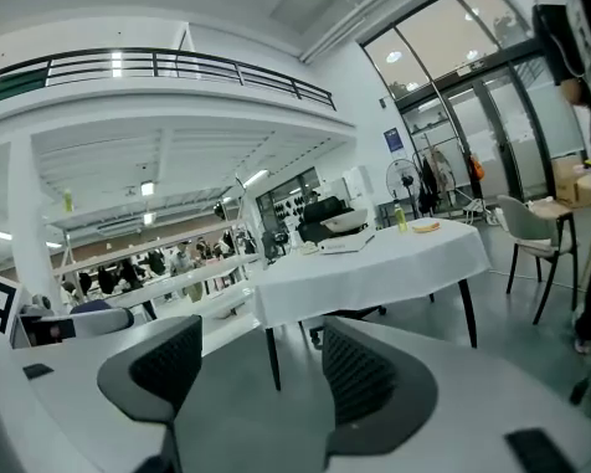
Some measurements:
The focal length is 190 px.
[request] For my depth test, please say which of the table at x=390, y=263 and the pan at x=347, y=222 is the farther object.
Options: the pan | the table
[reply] the pan
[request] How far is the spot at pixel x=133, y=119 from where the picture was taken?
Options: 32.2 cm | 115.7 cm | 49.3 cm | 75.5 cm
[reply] 115.7 cm
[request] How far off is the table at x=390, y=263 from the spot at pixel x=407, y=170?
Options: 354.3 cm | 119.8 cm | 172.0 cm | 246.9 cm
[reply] 354.3 cm
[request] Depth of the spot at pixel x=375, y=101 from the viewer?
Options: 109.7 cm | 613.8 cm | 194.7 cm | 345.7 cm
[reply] 345.7 cm
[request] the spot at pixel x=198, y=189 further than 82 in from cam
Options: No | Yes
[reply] No
